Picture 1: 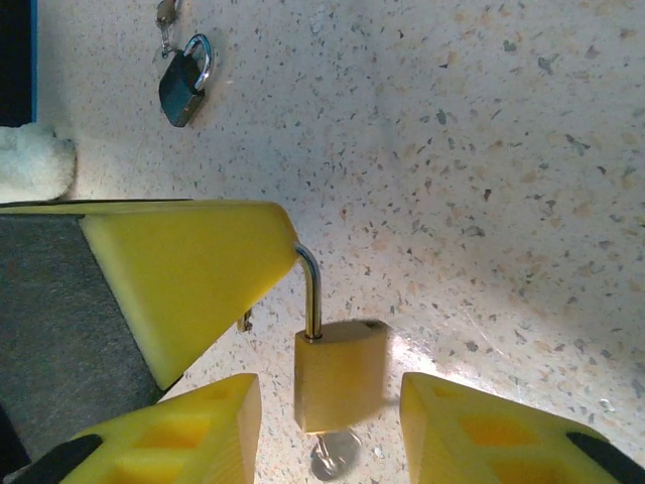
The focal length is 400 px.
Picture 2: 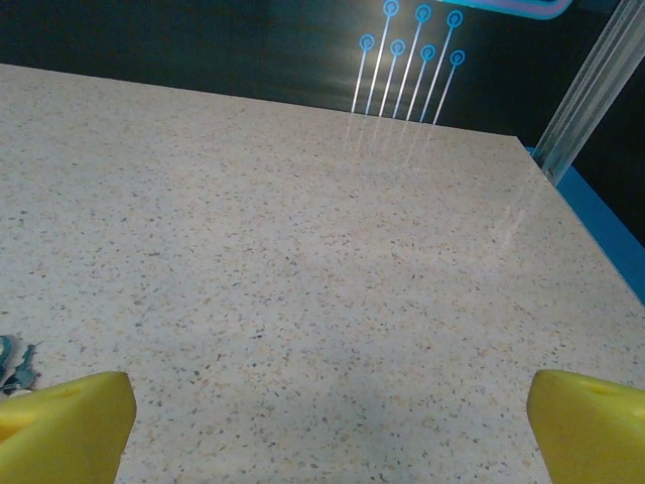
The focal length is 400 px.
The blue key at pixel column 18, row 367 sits 0.21 m from the gripper's fingertips.
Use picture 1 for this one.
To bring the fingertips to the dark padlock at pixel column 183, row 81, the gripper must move 0.08 m left, 0.06 m up and 0.16 m forward.
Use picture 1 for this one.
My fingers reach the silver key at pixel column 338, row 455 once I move 0.00 m right, 0.08 m down and 0.04 m forward.
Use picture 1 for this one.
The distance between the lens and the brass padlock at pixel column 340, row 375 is 0.10 m.
